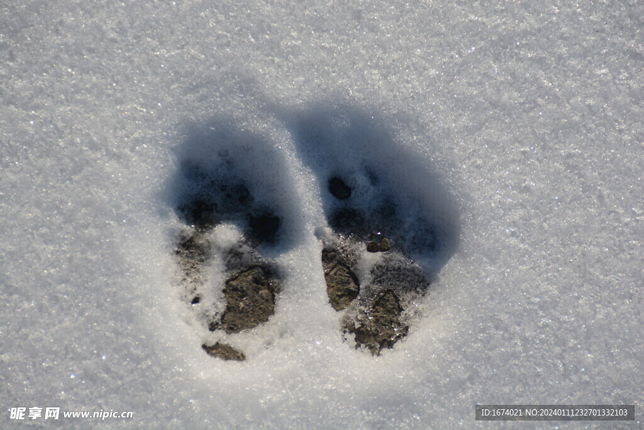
The exposed rock located at x=248, y=299 — depth, in metres? Round it. Tell me briefly.
Estimated at 0.13 metres.
Is the surface at x=321, y=335 more distant from the camera than 0.3 metres? Write 1 for yes and 0 for no.
0
how far apart the exposed rock located at x=248, y=299 and the surface at x=302, y=112
I need it in metres. Round it. Tell me briefly.
Roughly 0.07 metres in a straight line.
Could you work out the distance between the surface at x=420, y=340 and the surface at x=161, y=99, in metres? Round it. Answer in a sentence.
The distance is about 0.13 metres.
Can you tell how far the surface at x=420, y=340 is from the camera, in metres? Round it. Answer in a sentence.
The depth is 0.14 metres.
